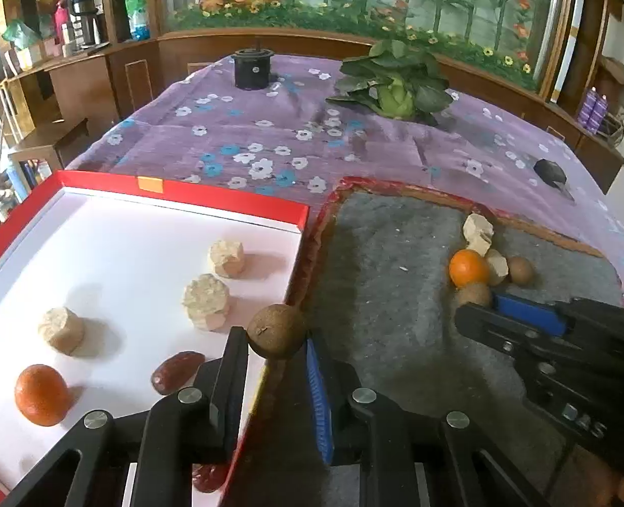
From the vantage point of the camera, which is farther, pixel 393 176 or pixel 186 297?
pixel 393 176

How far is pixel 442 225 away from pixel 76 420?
30.3 centimetres

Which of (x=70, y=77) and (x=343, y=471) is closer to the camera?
(x=343, y=471)

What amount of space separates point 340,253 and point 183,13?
1430 mm

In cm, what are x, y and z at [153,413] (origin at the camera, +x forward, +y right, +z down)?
(6.4, -3.9, 4.1)

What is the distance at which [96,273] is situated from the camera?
0.185 m

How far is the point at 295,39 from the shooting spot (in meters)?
1.037

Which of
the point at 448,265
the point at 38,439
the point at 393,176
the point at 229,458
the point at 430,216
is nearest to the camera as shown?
the point at 229,458

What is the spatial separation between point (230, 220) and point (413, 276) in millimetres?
145

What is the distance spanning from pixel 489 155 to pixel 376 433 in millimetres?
456

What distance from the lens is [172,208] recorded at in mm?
240

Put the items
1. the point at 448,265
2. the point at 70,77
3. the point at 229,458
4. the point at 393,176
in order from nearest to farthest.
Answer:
the point at 229,458
the point at 448,265
the point at 393,176
the point at 70,77

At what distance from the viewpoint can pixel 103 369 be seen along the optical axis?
0.141 m

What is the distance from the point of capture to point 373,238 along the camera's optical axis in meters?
0.237

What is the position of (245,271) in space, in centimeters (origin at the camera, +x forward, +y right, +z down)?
(20.5, -4.4, 1.2)

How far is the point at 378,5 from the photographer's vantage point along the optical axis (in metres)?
0.980

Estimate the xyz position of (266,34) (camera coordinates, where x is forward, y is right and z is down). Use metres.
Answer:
(1.021, -0.154, -0.886)

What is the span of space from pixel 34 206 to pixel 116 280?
145 mm

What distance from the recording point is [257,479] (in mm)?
119

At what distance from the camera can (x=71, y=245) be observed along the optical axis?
0.198m

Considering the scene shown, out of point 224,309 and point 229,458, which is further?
point 224,309

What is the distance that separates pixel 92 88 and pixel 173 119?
1215 millimetres

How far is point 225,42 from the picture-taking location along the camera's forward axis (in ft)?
3.450
